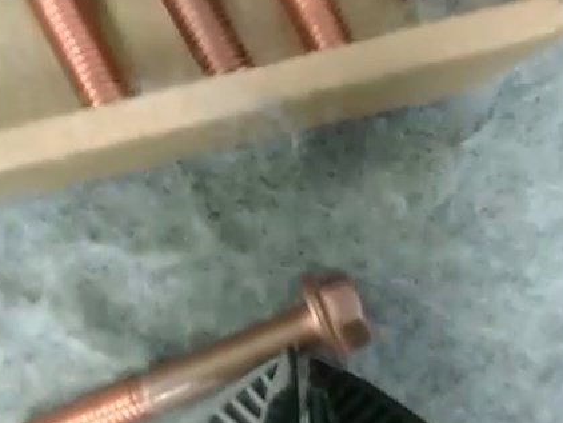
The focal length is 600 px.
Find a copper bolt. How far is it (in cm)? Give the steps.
Position in the image: (192, 376)
Edge pixels: (25, 422), (361, 302)
Apparent size = √((361 - 25)² + (422 - 302)²) = 357 px
Actual size ≈ 7.1 cm
Distance = focal length × actual size / apparent size = 600 × 7.1 / 357 = 11.9 cm
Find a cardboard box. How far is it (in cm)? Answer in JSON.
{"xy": [272, 100], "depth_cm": 9.1}
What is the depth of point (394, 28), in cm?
12.1
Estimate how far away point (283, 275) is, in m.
0.125
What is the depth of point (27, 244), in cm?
11.9
